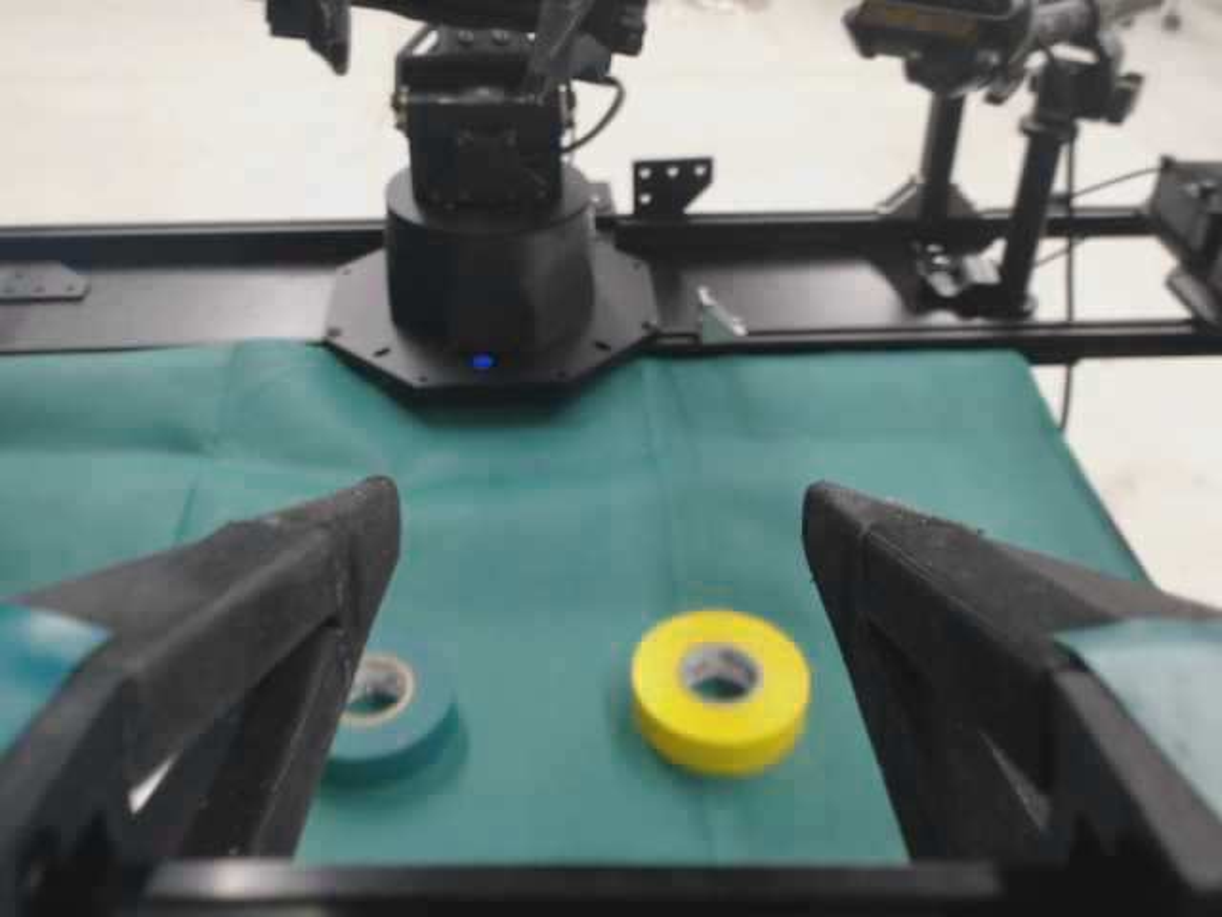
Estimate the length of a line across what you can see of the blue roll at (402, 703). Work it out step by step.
True span ≈ 6.4 cm
Opposite edges: (377, 781), (423, 643)
Span in the image = √((423 − 377)² + (781 − 643)²) = 145 px
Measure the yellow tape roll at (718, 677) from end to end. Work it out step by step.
True span ≈ 7.5 cm
Opposite edges: (632, 692), (810, 692)
Span in the image = 810 − 632 = 178 px
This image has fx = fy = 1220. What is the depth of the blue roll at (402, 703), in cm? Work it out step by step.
Distance from the camera = focal length × true span / span in the image = 1220 × 6.4 / 145 = 53.8 cm
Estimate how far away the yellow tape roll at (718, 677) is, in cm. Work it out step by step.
Distance from the camera = focal length × true span / span in the image = 1220 × 7.5 / 178 = 51.4 cm
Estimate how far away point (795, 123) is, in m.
3.329
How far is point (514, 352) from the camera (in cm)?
70.7
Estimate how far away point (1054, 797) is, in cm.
9.7
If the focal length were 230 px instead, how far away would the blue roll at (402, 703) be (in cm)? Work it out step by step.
Distance from the camera = focal length × true span / span in the image = 230 × 6.4 / 145 = 10.2 cm
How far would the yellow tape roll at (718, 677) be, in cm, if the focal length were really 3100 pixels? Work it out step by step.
Distance from the camera = focal length × true span / span in the image = 3100 × 7.5 / 178 = 130.6 cm
